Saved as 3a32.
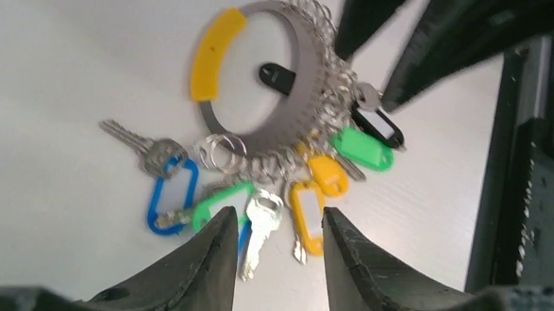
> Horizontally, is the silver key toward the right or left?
Left
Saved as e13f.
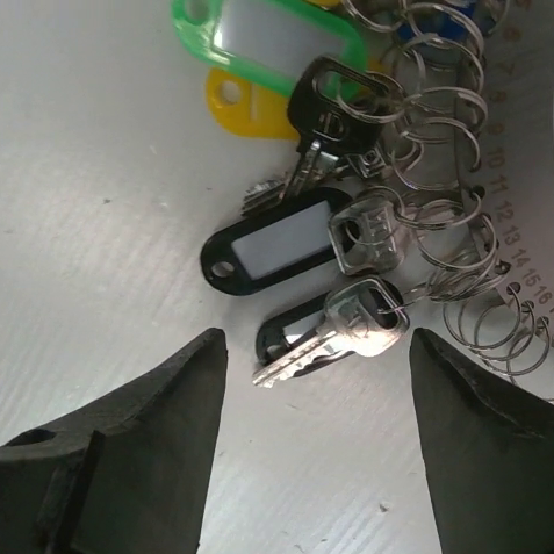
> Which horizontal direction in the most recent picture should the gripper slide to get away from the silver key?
Left
